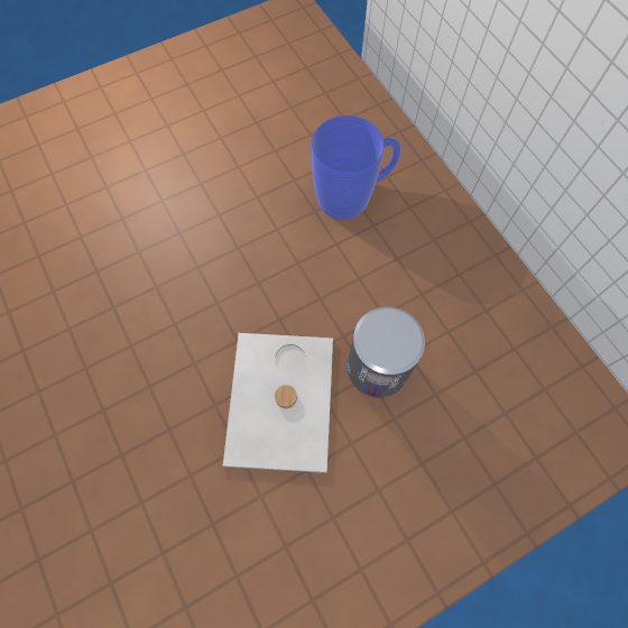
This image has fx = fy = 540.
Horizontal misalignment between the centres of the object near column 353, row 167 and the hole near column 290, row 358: 24.6 centimeters
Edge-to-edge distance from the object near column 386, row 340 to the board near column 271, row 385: 1.8 centimeters
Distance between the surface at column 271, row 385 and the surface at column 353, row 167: 32.1 centimeters
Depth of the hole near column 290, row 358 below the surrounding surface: 0.4 centimeters
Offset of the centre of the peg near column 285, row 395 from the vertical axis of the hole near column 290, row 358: 4.8 centimeters
